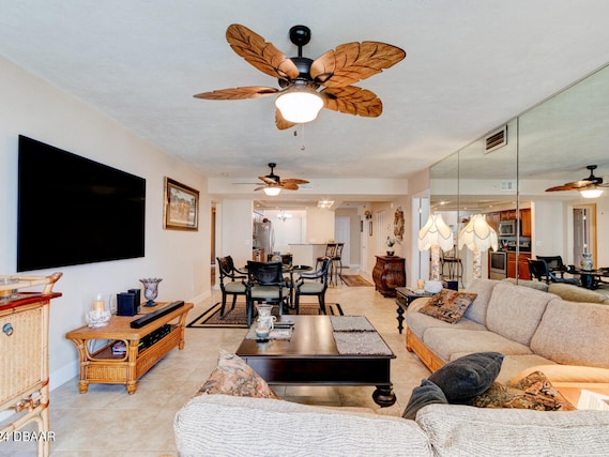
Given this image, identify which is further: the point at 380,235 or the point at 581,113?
the point at 380,235

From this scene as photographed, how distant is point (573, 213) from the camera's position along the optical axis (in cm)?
263

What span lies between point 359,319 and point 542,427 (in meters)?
2.35

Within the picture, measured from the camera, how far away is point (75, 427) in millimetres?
2161

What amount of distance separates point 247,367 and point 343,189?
543 centimetres

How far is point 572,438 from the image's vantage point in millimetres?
719

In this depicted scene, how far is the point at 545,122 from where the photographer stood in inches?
109

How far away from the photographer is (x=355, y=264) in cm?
1214

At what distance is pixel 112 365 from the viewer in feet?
8.68

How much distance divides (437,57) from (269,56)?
1.22 meters

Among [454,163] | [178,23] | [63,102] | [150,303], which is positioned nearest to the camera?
[178,23]

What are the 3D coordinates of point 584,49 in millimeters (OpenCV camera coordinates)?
(1796, -1144, 1997)

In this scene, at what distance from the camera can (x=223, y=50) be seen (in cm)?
208

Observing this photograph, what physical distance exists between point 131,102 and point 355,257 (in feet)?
33.6

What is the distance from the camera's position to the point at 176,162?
4999 millimetres

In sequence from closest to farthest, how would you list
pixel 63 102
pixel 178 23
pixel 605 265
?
pixel 178 23 → pixel 605 265 → pixel 63 102

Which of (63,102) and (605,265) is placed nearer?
(605,265)

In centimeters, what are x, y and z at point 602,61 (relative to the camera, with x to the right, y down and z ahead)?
(204, -114, 214)

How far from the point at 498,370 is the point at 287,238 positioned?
12.2m

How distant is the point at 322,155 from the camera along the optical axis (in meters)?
4.72

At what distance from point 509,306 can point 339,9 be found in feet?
8.51

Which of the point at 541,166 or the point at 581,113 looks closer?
the point at 581,113

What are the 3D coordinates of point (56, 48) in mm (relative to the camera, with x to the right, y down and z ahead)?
(-1611, -1168, 2117)
